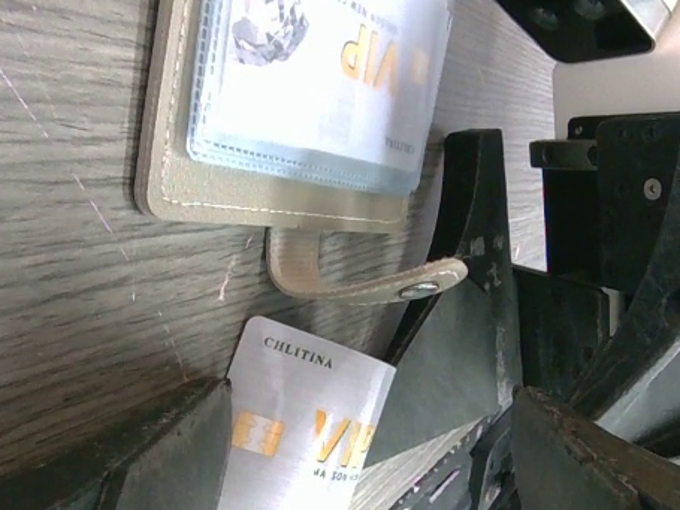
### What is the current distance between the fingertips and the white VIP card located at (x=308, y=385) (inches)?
0.6 in

